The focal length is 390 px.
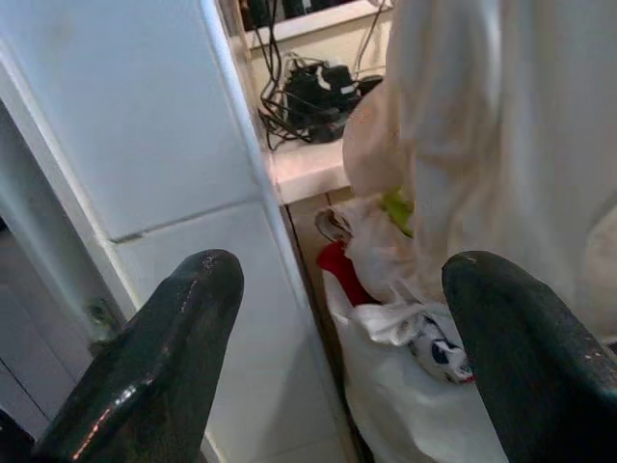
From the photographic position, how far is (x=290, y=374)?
1.145ft

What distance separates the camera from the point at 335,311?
30.0 centimetres

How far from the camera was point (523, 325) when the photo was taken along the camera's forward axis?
6.8 centimetres

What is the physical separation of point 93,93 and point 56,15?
0.041 meters

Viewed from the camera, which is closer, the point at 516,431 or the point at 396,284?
the point at 516,431

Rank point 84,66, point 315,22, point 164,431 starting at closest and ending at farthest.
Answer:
point 164,431, point 84,66, point 315,22

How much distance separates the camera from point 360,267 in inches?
12.87

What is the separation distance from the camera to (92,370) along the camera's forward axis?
0.192 ft

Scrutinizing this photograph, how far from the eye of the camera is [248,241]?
29.3 cm

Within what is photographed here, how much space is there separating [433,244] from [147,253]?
0.670ft

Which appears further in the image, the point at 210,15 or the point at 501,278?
the point at 210,15

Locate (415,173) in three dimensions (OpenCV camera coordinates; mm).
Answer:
(76, -42, 288)

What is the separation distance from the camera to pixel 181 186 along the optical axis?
0.861 ft

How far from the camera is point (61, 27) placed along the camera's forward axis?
215 millimetres

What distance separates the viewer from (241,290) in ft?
0.331

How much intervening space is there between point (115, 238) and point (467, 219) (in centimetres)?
23.7

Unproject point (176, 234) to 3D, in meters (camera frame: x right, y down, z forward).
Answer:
(-0.094, 0.003, 0.275)

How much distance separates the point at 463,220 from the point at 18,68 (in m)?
0.278

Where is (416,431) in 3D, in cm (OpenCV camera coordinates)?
(6.8, 13.0, 25.3)

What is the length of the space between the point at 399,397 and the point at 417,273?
0.089 metres

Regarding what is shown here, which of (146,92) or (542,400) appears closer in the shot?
(542,400)

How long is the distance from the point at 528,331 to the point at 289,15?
3.110 ft

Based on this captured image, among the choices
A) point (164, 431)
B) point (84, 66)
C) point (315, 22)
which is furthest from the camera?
point (315, 22)
